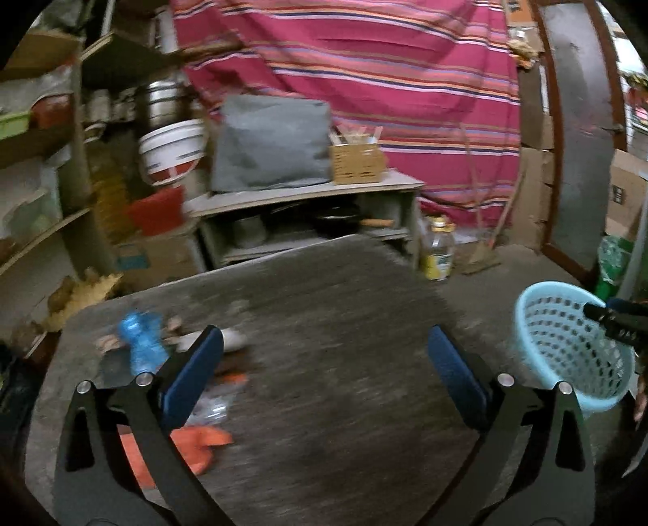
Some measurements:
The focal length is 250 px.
**Question:** how far is the surface at (213, 315) from the surface at (135, 249) in real life
Tell me briefly.
**Answer:** approx 56.4cm

**Question:** Estimate how far from the lens the surface at (283, 375) is. Tell me briefly.
**Answer:** About 25.3cm from the camera.

**Question:** Find which of the surface at (180, 376) and the surface at (218, 258) lies farther from the camera. Answer in a sentence.
**Answer:** The surface at (218, 258) is the more distant one.

